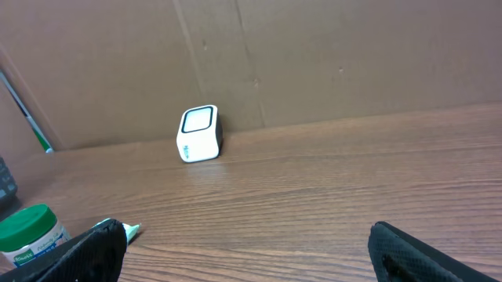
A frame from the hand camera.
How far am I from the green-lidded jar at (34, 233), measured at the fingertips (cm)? 37.6 centimeters
